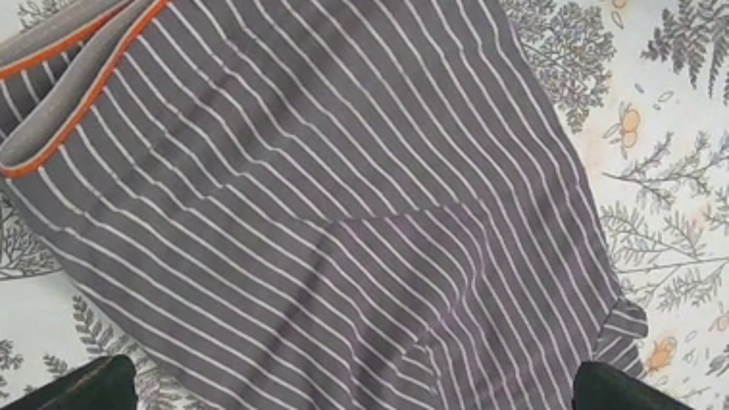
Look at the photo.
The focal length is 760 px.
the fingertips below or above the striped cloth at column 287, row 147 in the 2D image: below
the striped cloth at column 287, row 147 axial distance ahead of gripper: 0.104 m
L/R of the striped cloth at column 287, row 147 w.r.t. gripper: left
